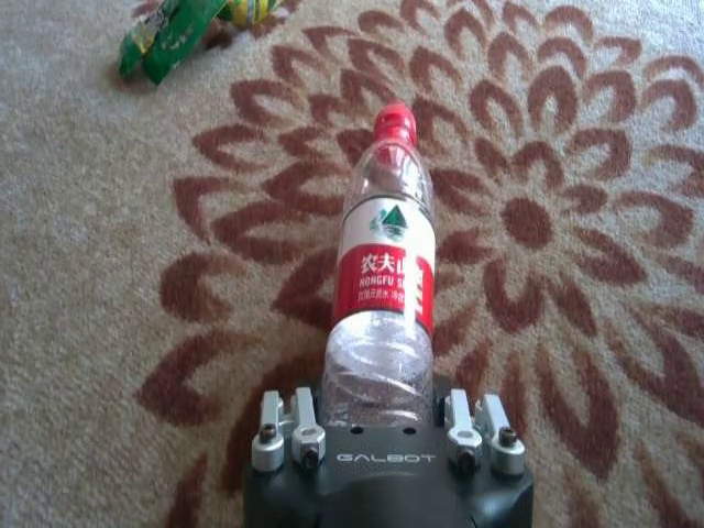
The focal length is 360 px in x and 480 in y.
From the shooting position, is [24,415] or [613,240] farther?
[613,240]

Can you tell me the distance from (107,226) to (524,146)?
34.9cm

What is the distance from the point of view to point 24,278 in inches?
9.83

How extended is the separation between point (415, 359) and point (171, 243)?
0.648ft

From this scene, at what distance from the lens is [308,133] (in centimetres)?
32.4

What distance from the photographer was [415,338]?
177 millimetres

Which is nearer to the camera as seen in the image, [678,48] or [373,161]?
[373,161]

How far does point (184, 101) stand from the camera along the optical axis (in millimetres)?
341

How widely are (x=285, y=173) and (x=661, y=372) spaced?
0.940 feet

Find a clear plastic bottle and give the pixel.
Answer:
(384, 287)

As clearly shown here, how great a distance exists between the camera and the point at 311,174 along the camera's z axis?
30.1 centimetres

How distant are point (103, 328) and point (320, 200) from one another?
164 mm

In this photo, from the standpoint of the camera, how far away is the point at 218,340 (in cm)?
23.2

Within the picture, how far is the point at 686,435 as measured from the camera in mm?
209

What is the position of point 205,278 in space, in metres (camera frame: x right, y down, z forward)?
(-0.108, 0.006, 0.253)

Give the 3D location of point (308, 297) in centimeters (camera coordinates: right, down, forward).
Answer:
(-3.4, 1.5, 24.7)

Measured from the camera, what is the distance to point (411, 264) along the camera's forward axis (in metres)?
0.193
